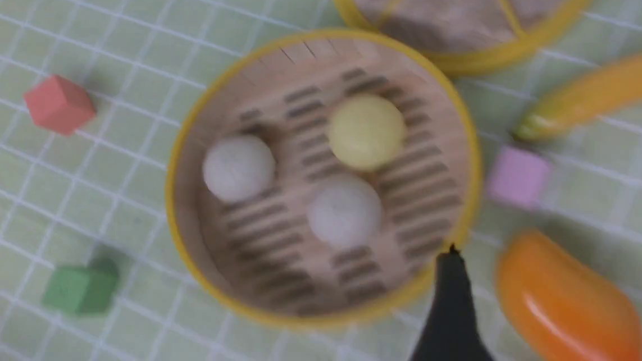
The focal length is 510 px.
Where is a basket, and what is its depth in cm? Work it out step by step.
Pixel: (300, 286)
Opposite edges: (168, 211), (478, 146)
Span in pixels = √((478 − 168)² + (211 − 146)²) = 317 px
Physical span ≈ 22.6 cm
Distance from the camera = focal length × physical span / span in pixels = 510 × 22.6 / 317 = 36.4 cm
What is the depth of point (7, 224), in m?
0.482
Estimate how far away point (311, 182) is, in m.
0.398
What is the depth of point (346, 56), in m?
0.410
